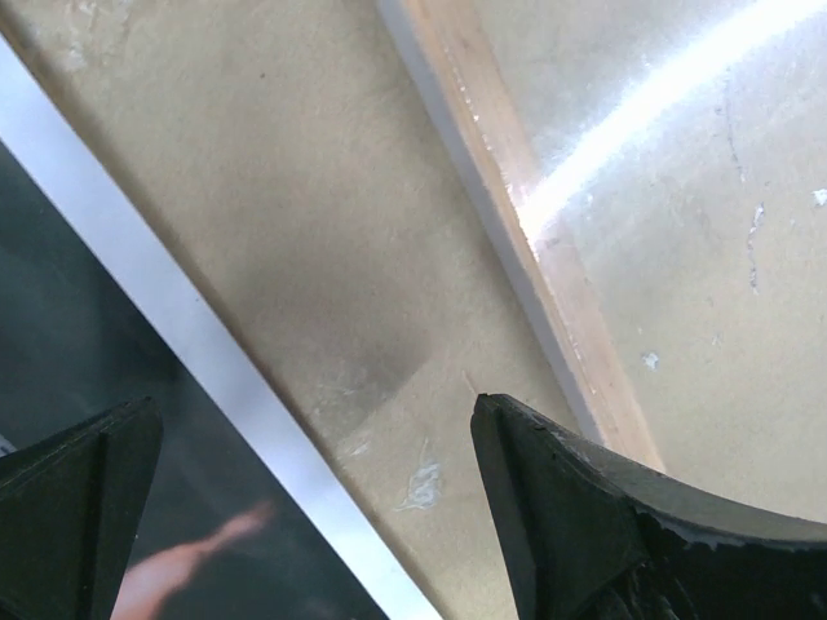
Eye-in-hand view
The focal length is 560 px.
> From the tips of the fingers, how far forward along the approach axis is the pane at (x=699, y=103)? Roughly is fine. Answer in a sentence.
Along where the gripper points, the separation between its tips and the pane at (x=699, y=103) is 7 cm.
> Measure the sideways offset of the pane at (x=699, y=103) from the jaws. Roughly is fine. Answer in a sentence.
The left/right displacement of the pane at (x=699, y=103) relative to the tool tip is 11 cm to the right.
